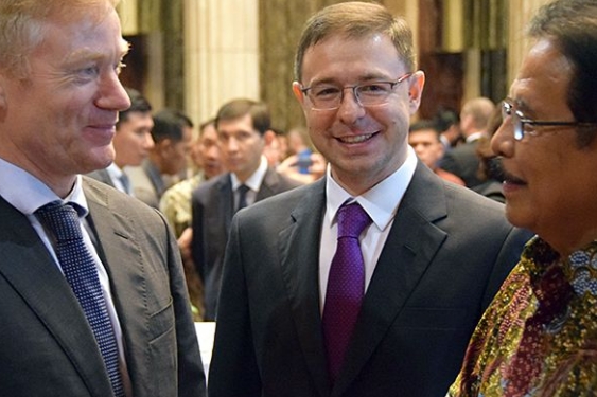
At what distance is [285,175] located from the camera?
26.2ft

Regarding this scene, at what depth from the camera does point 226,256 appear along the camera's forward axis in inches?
130

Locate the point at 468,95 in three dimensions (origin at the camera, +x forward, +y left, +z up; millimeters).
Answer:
(16550, -2248, 1363)

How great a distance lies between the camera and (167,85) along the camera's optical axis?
14.1 m

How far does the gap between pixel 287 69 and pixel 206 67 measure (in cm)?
343

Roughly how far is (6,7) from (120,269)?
0.57 metres

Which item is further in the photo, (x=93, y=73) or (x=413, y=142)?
(x=413, y=142)

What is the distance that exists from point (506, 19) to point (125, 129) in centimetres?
858

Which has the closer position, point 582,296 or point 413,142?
point 582,296

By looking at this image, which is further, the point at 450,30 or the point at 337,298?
the point at 450,30

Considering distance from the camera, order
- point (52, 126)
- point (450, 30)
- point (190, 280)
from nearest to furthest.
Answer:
point (52, 126) < point (190, 280) < point (450, 30)

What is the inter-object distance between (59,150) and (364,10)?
108 cm

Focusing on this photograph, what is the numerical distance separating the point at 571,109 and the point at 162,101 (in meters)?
12.2

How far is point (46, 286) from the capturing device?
2.32m

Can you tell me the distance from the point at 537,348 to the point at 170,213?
6.46 meters

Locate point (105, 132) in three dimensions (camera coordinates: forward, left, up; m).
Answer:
(2.42, 0.37, 0.13)

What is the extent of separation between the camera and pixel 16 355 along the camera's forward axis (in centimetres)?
224

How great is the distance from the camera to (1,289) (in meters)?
2.27

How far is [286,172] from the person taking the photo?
9522mm

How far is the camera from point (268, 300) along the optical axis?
10.3ft

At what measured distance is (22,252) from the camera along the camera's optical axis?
2.32 m

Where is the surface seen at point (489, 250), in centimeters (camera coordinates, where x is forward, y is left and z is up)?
(304, -46, -13)

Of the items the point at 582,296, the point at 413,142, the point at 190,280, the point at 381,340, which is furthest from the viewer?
the point at 413,142
